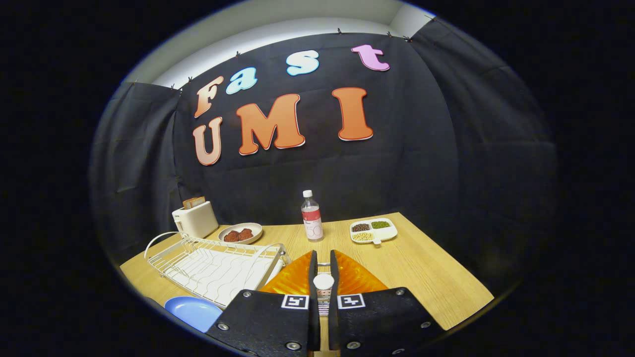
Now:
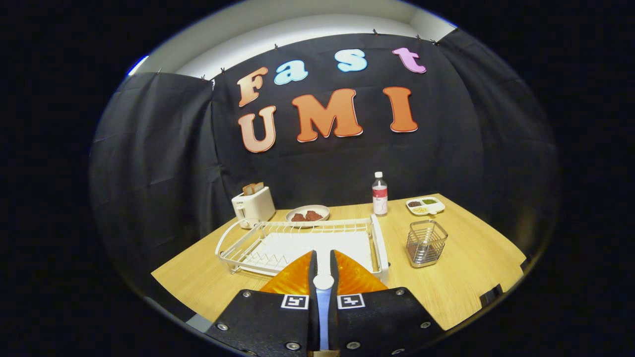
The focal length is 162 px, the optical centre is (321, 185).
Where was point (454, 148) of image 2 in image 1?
[421, 156]
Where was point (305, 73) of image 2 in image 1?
[254, 80]
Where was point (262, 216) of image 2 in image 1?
[198, 231]
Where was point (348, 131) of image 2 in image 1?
[289, 142]
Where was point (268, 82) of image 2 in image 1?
[220, 92]
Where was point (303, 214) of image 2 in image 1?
[239, 232]
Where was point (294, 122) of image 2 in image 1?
[238, 134]
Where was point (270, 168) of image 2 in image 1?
[218, 182]
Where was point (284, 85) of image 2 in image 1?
[233, 94]
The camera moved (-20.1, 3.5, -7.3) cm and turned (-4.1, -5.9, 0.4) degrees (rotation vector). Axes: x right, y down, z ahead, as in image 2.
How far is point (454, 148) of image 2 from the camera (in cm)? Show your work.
Same point in image 1: (421, 156)
Lens distortion: too large to triangulate
Depth ~ 61.7 cm
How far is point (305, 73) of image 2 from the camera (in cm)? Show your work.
Same point in image 1: (254, 80)
Lens distortion: too large to triangulate
Depth ~ 68.7 cm
